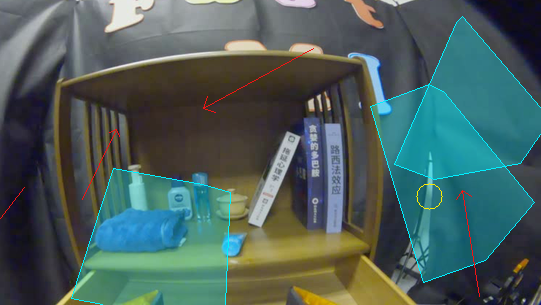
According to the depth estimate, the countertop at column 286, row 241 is 42.9 cm from the camera.
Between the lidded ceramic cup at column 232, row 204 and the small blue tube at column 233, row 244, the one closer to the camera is the small blue tube.
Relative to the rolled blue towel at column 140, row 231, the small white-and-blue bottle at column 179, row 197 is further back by 22.5 cm.
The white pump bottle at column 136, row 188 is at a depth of 53.5 cm.
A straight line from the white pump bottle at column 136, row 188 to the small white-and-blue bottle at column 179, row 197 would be 11.9 cm long.
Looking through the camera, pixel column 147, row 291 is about 36.1 cm away.
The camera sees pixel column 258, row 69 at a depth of 45.1 cm.
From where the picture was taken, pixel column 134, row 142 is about 63.7 cm away.
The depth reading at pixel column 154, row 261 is 32.8 cm.
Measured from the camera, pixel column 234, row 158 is 69.0 cm away.
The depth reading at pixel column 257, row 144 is 70.4 cm.
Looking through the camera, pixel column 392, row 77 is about 86.3 cm away.
